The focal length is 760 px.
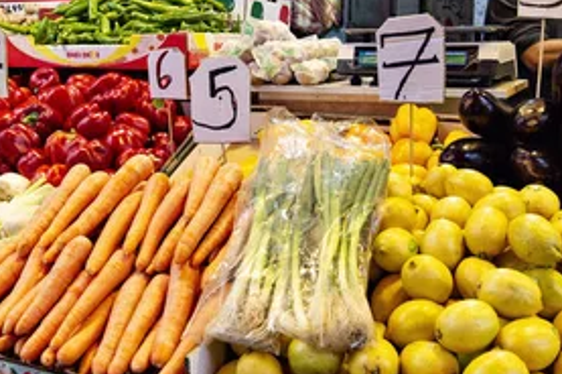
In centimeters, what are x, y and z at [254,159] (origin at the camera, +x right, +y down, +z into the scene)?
(-8, -9, 237)

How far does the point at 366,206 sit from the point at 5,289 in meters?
0.97

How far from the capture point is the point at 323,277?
1.57m

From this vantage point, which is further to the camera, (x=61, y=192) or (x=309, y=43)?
(x=309, y=43)

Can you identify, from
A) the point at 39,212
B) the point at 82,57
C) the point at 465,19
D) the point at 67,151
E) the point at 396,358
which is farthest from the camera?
the point at 465,19

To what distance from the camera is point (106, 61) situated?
3.56 m

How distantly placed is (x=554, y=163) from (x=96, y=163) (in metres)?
1.77

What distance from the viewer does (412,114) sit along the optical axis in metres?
2.18

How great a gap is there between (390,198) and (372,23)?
10.1 meters

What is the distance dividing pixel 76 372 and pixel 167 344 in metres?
0.24

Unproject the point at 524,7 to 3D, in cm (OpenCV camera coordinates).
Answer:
(71, -53, 225)

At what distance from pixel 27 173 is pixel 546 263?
2152mm

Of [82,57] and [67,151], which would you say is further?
[82,57]

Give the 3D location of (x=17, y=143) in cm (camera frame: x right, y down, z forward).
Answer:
(-109, -18, 307)

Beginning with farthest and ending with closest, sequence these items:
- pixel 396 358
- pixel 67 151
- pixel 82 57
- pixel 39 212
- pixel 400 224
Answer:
pixel 82 57, pixel 67 151, pixel 39 212, pixel 400 224, pixel 396 358

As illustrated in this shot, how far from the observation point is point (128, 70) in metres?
3.57

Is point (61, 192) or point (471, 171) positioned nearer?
point (471, 171)

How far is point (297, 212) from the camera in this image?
179 centimetres

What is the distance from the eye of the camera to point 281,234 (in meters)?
1.75

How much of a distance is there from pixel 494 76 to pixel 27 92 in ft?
6.88

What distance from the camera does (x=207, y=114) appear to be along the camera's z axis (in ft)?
7.04

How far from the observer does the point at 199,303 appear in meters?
1.75

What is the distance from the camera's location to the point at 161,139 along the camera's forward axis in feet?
10.5
